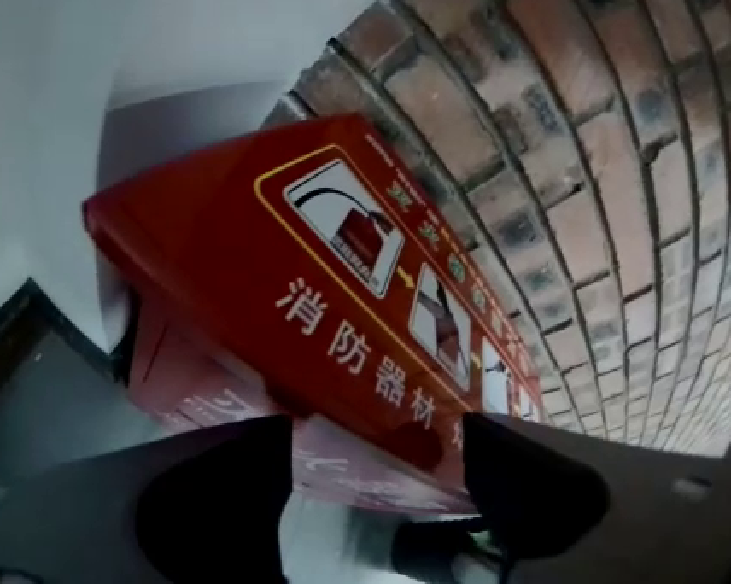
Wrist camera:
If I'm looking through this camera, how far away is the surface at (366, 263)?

approx. 114 mm

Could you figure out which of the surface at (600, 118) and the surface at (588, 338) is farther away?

the surface at (588, 338)

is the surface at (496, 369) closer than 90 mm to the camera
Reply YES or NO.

NO

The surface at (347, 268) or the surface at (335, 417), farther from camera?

the surface at (347, 268)

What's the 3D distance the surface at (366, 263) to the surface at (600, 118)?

approx. 248 mm

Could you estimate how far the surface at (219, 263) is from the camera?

approx. 64 mm

